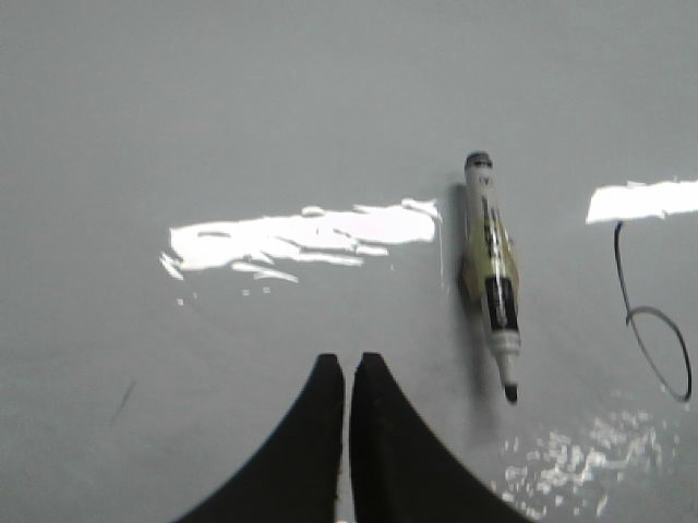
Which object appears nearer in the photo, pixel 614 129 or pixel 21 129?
pixel 21 129

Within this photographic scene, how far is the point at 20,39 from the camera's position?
0.872ft

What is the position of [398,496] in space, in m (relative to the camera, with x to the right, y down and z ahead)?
(0.006, 0.031, 0.066)

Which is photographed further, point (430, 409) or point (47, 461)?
point (430, 409)

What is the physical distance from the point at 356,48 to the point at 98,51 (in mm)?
145

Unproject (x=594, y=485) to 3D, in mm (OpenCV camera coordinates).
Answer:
(110, 110, 243)

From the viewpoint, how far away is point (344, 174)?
283 mm

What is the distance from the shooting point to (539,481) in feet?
0.779

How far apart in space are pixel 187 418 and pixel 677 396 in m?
0.240

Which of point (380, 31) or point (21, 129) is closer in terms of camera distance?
point (21, 129)

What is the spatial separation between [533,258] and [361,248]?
9.7 cm

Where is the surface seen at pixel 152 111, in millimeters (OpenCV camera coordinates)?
(-98, -64, 268)

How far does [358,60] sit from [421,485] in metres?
0.294

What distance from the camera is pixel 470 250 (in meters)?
0.272

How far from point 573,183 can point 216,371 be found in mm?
234

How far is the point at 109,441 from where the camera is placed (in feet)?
0.657

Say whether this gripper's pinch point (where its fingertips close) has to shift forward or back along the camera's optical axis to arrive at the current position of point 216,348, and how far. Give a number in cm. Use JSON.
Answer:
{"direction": "forward", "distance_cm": 10.9}

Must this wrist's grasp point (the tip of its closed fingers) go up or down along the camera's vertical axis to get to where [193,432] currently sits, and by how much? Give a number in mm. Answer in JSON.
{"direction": "down", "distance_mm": 41}

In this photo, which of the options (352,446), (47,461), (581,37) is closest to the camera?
(352,446)

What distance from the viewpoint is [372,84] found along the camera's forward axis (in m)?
0.321

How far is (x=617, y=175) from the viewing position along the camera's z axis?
34.0 centimetres

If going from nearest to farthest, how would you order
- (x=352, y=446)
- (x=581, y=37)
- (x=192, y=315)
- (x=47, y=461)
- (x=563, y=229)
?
(x=352, y=446), (x=47, y=461), (x=192, y=315), (x=563, y=229), (x=581, y=37)

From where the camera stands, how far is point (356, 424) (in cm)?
9.8

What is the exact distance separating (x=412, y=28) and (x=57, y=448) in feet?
1.001

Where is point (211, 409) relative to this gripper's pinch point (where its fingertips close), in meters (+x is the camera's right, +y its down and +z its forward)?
(-0.055, 0.034, 0.098)

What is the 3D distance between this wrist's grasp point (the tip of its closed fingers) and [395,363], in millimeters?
131

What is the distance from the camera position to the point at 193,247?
24.2 centimetres
